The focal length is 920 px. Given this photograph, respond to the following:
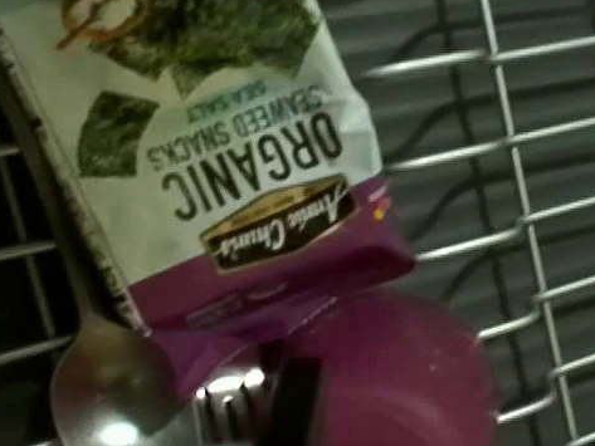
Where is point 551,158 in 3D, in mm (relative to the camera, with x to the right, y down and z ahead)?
(106, -27, 377)

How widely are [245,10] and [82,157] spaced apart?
0.060 meters

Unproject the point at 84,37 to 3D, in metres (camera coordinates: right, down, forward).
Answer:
(-0.055, -0.049, 0.255)

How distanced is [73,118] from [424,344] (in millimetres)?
112

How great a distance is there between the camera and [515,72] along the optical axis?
0.373 meters

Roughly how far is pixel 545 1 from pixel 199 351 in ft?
0.690

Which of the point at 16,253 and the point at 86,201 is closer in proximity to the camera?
the point at 86,201

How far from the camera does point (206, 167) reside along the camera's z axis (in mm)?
263

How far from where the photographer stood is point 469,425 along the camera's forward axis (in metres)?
0.238

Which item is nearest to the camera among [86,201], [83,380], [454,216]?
[86,201]

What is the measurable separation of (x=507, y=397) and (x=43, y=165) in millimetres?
205

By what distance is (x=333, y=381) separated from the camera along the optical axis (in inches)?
9.09

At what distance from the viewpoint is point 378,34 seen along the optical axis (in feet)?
1.157

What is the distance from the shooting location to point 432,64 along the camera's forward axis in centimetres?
35.8

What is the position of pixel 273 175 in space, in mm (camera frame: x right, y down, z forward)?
(-6, -13, 267)

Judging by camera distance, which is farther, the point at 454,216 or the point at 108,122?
the point at 454,216

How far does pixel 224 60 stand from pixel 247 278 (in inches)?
2.40

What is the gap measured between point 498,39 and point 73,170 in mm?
193

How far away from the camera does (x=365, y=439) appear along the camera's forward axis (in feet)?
0.738

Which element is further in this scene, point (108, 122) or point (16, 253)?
point (16, 253)

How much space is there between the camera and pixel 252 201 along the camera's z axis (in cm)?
26.5

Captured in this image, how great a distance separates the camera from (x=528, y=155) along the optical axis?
1.227ft

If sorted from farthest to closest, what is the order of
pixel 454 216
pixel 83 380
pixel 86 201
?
pixel 454 216 → pixel 83 380 → pixel 86 201
